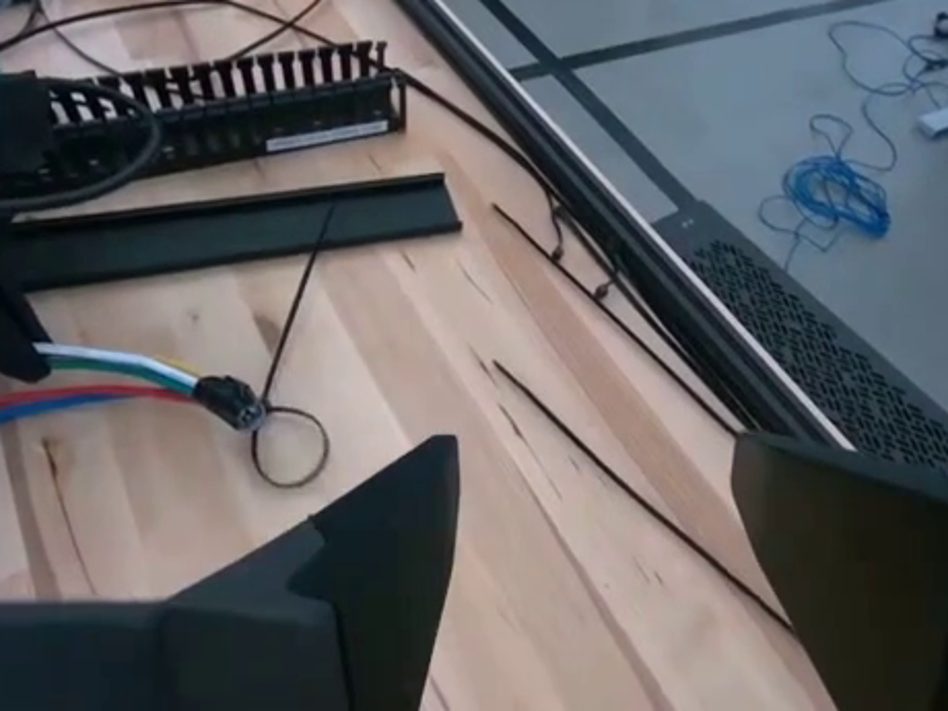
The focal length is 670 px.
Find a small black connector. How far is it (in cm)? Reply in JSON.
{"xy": [225, 392], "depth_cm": 33.5}
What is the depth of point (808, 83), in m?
2.283
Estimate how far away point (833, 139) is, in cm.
209.9
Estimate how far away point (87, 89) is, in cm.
40.5
